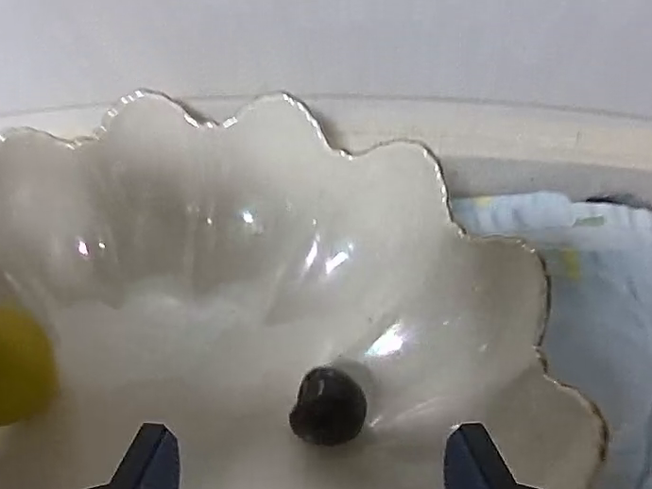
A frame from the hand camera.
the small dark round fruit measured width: 25 millimeters
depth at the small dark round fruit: 198 millimeters
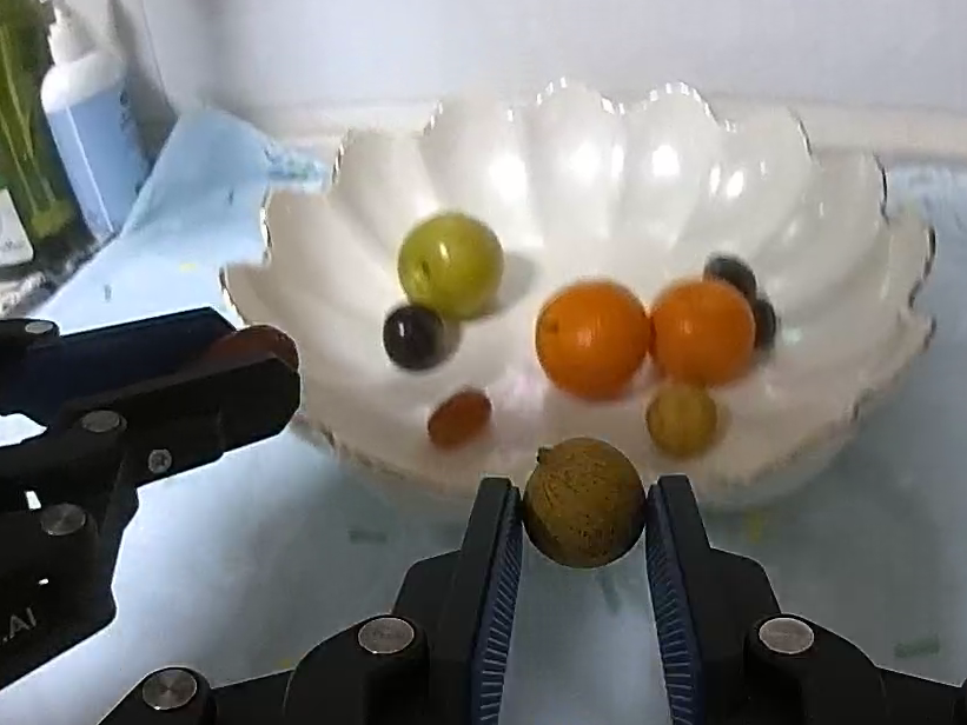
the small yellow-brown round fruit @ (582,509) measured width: 20 millimeters
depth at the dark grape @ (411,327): 297 millimeters
